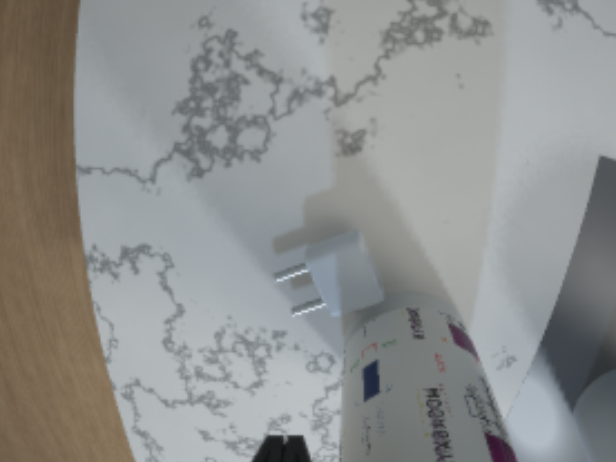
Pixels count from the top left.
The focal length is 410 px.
What's the distance from my viewpoint to the spot at (585, 215)? Answer in mm.
Answer: 161 mm
farther from camera: the spot at (492, 39) or the spot at (460, 242)?
Answer: the spot at (460, 242)
When you look at this picture and think about how far things are from the camera, which would you say is nearer, the spot at (576, 219) or the spot at (422, 385)?
Answer: the spot at (422, 385)
Give me the range from the camera to the plug seen at (338, 275). Answer in mm.
Answer: 170 mm
Compute the norm of the vector from the plug seen at (338, 275) to the spot at (16, 146). Answer in mm.
Answer: 1082 mm
